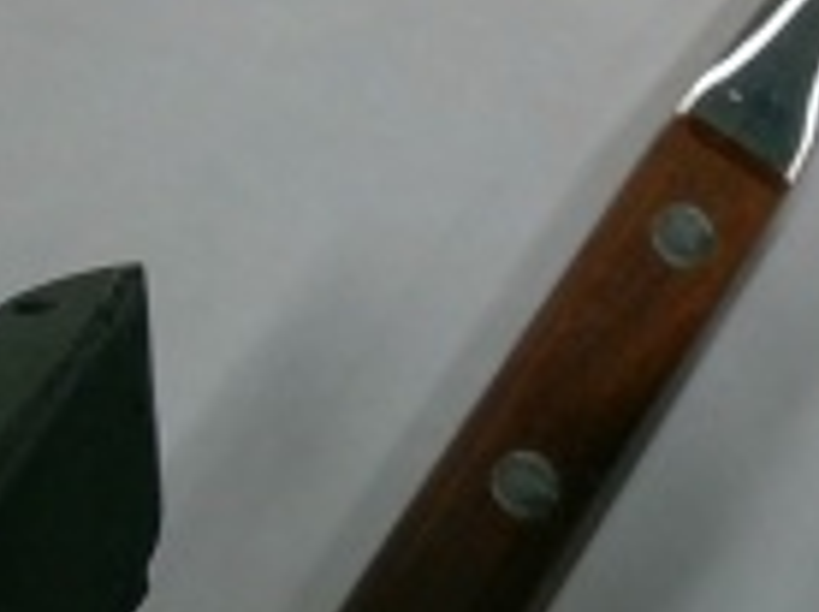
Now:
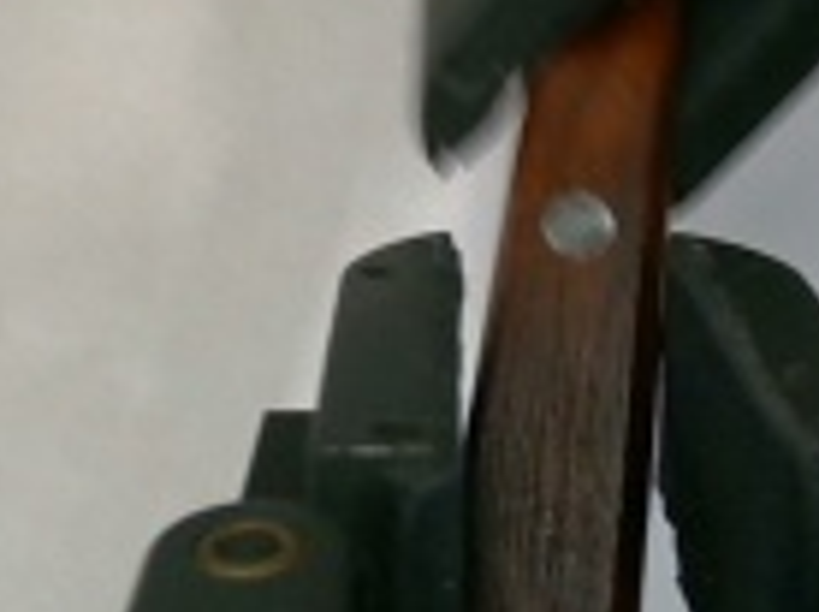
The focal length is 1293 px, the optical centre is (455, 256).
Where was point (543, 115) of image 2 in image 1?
moved
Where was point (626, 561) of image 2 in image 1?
on the gripper
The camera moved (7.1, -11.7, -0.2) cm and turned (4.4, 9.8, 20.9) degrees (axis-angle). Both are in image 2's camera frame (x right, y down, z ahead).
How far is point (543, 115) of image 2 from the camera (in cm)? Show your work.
Same point in image 1: it moved, so can't triangulate
Depth ≈ 10.6 cm
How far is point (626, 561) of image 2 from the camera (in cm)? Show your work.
Same point in image 1: it moves with the camera, so can't triangulate
Depth ≈ 8.4 cm
